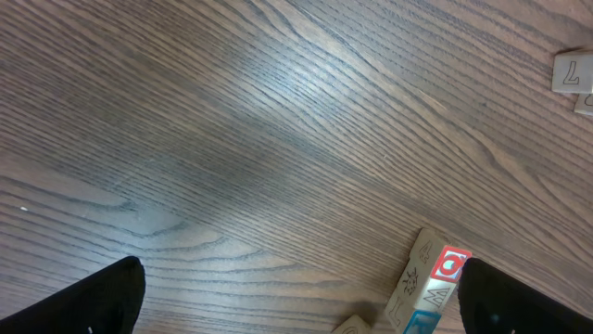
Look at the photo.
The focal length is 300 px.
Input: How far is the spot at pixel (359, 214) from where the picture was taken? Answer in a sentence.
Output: The spot at pixel (359, 214) sits about 24 centimetres away.
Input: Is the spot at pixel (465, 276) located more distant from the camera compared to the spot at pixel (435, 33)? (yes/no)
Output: no
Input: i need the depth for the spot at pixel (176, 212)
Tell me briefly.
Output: Depth: 21 centimetres.
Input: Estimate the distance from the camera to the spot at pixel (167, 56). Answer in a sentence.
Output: The depth is 18 centimetres.
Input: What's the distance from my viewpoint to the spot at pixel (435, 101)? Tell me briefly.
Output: Maybe 23 centimetres.
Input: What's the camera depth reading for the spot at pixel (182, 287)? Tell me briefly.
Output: Roughly 23 centimetres from the viewpoint.
